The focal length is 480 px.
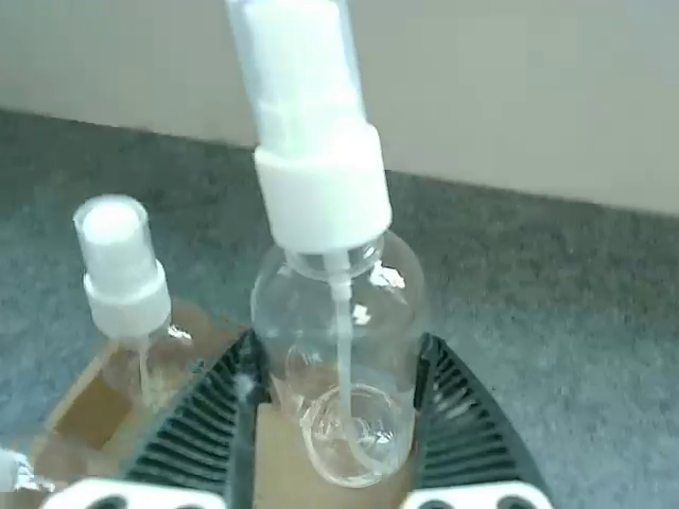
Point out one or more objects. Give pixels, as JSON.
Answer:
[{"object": "clear round spray-topped bottle", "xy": [334, 318]}]

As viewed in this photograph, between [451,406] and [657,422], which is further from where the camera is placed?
[657,422]

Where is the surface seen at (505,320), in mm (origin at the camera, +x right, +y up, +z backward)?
(89, -38, -276)

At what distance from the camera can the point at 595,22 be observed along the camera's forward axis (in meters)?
0.247

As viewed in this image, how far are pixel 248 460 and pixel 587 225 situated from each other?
0.295 metres

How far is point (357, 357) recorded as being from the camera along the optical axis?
111 mm

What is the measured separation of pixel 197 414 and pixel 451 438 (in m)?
0.048

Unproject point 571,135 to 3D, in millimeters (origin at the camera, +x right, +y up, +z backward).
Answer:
(137, 75, -299)

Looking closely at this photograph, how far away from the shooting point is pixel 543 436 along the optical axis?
238mm

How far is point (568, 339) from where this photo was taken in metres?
0.269

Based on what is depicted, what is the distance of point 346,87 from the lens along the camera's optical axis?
0.252 ft

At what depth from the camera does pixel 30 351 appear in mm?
260

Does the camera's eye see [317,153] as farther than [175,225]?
No

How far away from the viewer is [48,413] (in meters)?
0.241

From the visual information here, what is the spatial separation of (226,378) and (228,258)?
205 mm

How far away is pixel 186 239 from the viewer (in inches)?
12.11

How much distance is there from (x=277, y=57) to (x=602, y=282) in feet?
0.914

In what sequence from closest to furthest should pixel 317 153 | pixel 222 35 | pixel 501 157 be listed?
pixel 317 153 → pixel 222 35 → pixel 501 157
